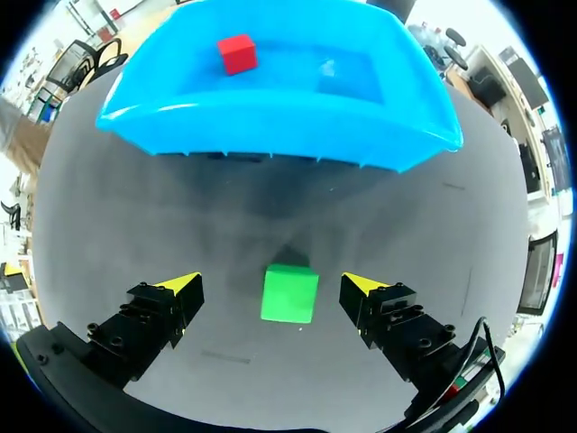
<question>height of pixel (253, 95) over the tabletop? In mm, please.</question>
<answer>73</answer>
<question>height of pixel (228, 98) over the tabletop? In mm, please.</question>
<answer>73</answer>
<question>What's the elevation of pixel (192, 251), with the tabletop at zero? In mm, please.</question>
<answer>0</answer>
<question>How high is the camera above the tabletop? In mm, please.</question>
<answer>134</answer>
